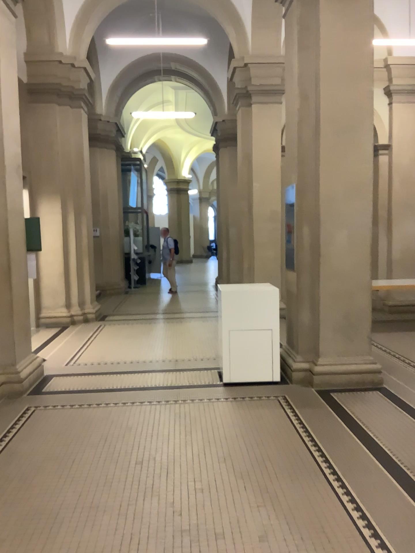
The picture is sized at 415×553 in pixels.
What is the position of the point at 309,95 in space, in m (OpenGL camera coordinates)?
(1.04, 1.79, -4.72)

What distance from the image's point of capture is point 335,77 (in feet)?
15.0

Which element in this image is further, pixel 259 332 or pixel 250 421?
pixel 259 332

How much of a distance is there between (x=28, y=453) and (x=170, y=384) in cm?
172

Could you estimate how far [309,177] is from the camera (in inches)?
187

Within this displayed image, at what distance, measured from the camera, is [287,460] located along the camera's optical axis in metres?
3.18

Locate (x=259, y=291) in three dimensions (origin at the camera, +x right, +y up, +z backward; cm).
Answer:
(55, -22, -480)

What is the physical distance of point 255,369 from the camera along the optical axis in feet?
15.6

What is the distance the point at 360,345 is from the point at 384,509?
2320 millimetres

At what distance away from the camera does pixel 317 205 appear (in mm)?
4672

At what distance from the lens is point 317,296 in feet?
15.7

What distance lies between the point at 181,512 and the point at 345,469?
1.14m

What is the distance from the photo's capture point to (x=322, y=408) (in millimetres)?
4105

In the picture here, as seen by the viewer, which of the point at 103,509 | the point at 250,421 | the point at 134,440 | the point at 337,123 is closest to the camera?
the point at 103,509

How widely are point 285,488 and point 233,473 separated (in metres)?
0.36

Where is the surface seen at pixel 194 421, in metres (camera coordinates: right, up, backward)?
(-0.10, -1.26, -3.87)

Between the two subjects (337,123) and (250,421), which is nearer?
(250,421)

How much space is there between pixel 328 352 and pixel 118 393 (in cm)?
216

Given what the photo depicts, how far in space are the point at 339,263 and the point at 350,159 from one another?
103 centimetres

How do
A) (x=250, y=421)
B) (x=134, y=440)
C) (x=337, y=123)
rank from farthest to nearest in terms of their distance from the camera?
1. (x=337, y=123)
2. (x=250, y=421)
3. (x=134, y=440)

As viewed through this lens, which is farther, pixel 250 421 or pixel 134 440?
pixel 250 421

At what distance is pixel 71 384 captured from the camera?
4773mm

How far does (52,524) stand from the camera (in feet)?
8.26
